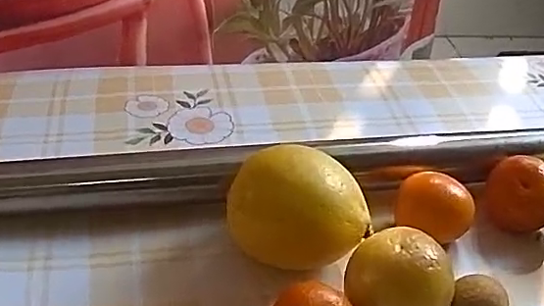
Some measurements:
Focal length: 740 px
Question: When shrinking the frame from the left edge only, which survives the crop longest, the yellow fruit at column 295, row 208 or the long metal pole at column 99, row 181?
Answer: The yellow fruit.

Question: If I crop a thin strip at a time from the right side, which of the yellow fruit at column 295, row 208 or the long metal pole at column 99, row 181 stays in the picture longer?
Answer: The long metal pole.

